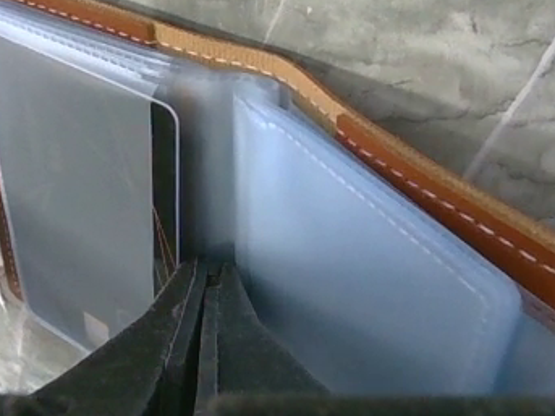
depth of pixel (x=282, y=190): 12.5 centimeters
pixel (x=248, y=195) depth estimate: 13.0 centimeters
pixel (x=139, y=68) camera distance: 12.5 centimeters
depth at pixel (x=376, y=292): 12.4 centimeters
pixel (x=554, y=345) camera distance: 11.3 centimeters
